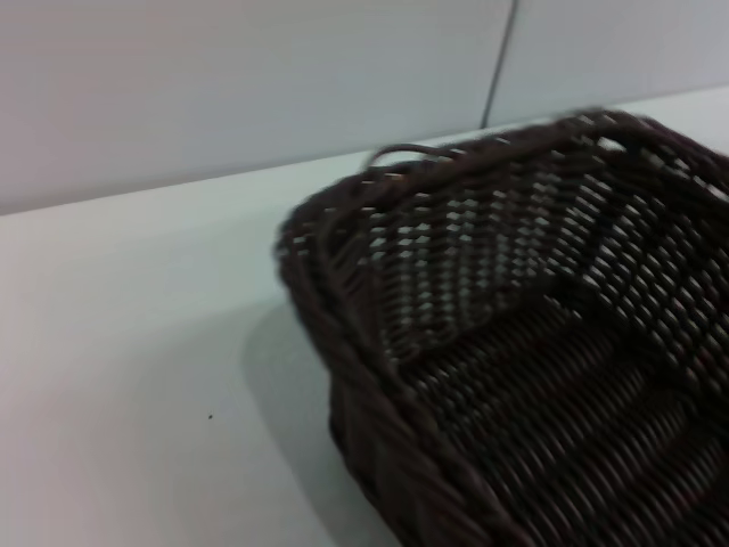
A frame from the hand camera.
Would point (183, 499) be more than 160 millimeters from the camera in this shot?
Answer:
Yes.
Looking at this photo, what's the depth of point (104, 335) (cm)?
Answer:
That's 36.7 centimeters.
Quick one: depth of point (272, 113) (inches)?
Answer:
It's roughly 17.6 inches from the lens.
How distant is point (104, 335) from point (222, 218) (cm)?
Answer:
Best guess: 10.9 centimeters.
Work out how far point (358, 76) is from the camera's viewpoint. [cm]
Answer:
Depth: 45.4 centimeters.
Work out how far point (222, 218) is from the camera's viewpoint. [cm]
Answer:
43.7 centimeters or so.
